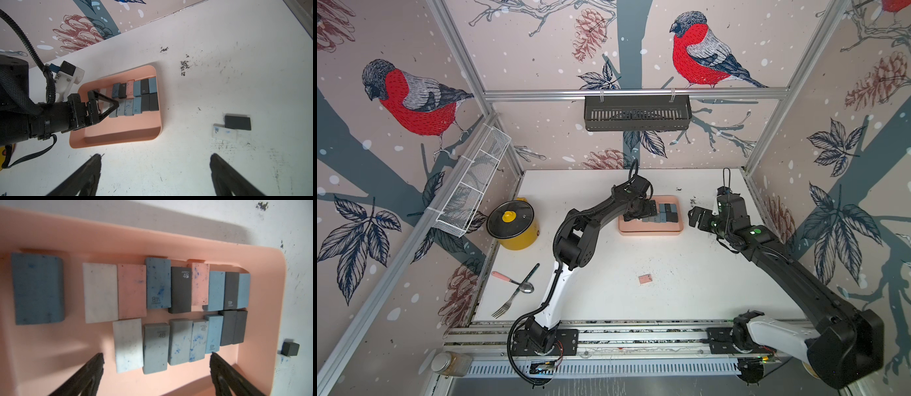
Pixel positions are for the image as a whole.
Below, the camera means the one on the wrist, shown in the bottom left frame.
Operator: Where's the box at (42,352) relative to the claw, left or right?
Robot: left
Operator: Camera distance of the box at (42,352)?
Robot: 9 cm
